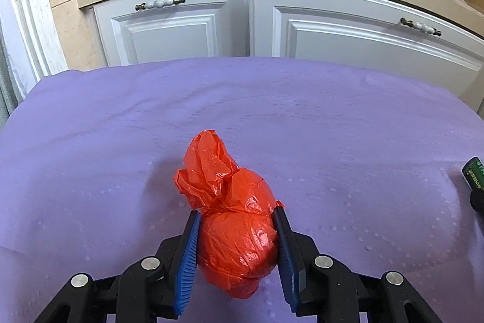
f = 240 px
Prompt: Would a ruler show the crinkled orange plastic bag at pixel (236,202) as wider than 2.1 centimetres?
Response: yes

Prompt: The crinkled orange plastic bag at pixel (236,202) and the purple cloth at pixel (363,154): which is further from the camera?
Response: The more distant is the purple cloth.

